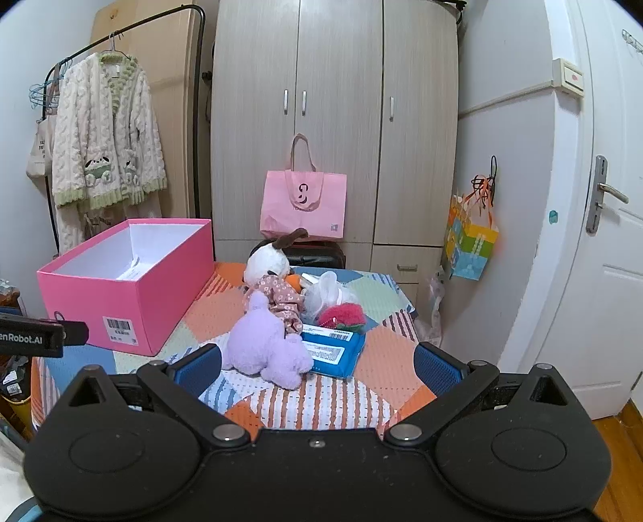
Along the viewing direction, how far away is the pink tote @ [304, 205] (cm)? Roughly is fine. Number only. 109
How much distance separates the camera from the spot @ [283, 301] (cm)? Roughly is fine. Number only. 38
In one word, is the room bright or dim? Bright
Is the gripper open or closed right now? It looks open
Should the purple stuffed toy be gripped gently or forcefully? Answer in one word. Gently
